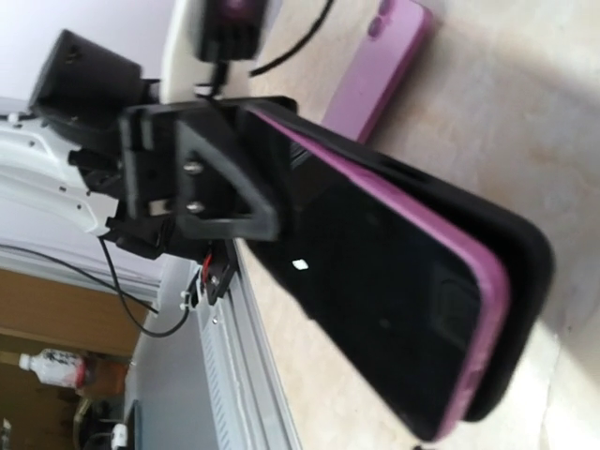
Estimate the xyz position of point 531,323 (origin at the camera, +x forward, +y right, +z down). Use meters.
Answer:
(0.112, 0.059, 0.025)

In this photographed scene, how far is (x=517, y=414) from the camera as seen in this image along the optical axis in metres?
0.187

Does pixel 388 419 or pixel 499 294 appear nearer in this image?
pixel 499 294

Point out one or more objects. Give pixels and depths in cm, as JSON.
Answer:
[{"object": "black phone case", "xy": [524, 247], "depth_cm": 10.8}]

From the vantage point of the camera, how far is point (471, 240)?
114mm

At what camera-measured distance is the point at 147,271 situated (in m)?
0.877

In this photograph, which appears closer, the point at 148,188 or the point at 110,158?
the point at 148,188

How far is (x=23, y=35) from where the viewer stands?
62.3cm

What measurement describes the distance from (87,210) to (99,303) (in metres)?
1.231

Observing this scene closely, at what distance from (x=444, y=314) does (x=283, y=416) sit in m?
0.278

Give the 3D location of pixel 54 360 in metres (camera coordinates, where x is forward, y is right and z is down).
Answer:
(0.904, -0.496, 0.279)

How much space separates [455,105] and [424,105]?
0.031m

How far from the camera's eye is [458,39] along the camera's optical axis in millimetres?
284

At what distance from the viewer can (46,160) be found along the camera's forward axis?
35.3 centimetres

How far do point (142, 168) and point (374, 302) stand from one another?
0.489ft

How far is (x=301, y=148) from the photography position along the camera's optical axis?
173 millimetres

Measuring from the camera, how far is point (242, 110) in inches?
8.40

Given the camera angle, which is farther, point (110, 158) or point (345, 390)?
point (110, 158)
